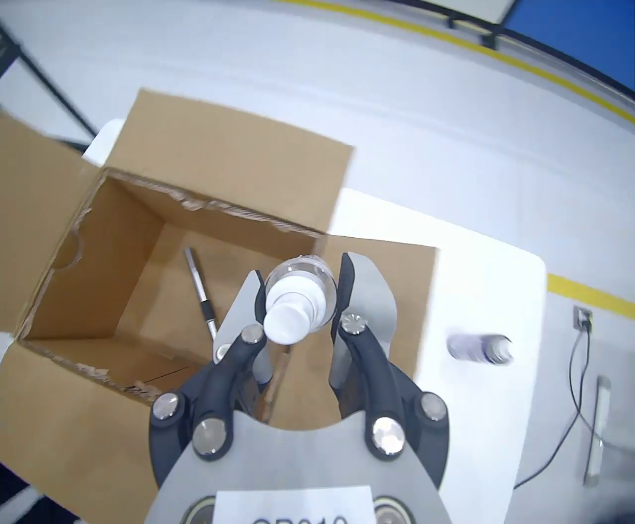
Question: How wide is the bottle at (477, 348), for grasping purposes?
Answer: 3.9 centimeters

Question: What's the depth to the brown cardboard box?
Answer: 36.3 centimeters

